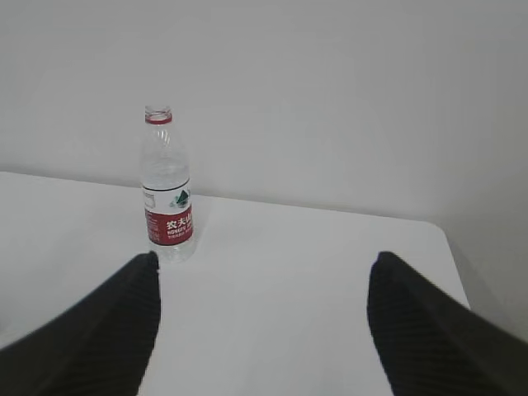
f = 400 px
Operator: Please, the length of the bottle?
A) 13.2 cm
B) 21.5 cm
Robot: B)
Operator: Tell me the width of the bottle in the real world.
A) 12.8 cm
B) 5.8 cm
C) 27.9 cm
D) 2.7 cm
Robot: B)
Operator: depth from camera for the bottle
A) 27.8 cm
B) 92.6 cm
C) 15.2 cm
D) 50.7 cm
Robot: D)
